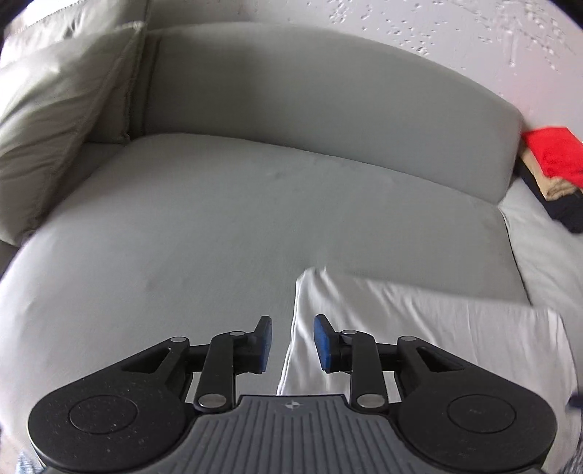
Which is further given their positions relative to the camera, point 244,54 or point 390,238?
point 244,54

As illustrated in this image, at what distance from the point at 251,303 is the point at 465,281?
0.284 m

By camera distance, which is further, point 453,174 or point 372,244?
point 453,174

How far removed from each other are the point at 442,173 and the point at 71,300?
654mm

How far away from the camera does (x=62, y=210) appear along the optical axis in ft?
0.984

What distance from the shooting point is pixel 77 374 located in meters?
0.165

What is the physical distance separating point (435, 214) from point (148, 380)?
0.460 metres

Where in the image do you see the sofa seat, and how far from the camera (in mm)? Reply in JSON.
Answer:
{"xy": [218, 203], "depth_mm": 348}

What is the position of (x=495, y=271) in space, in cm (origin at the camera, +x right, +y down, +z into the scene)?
(32.0, 2.1, 35.0)

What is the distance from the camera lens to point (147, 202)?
1.086 feet

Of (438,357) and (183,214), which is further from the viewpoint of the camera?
(183,214)

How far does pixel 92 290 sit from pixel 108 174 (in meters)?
0.250

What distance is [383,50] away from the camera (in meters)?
0.411

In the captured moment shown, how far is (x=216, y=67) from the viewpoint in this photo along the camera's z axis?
17.62 inches

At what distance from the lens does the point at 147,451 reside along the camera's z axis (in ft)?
0.130

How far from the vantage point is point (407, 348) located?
8.8 centimetres

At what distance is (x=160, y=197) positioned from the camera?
341 millimetres

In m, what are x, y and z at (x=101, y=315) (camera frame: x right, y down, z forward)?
(-0.188, 0.055, 0.212)
